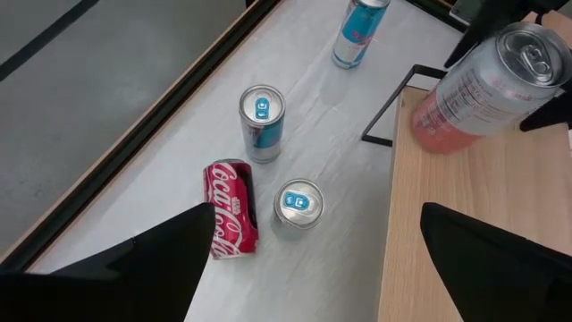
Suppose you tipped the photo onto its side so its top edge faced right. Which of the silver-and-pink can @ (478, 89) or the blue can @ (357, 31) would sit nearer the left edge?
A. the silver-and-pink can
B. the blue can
A

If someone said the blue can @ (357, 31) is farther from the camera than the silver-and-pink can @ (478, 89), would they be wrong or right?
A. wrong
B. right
B

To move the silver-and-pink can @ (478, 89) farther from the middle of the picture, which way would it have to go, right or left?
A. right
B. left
A

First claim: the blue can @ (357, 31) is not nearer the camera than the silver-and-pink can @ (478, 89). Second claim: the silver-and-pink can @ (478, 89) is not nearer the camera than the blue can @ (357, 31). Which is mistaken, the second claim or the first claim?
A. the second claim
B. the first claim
A

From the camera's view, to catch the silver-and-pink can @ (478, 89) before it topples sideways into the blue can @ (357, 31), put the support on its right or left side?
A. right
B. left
B

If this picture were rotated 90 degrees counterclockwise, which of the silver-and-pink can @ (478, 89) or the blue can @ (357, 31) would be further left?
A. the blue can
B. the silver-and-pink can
A

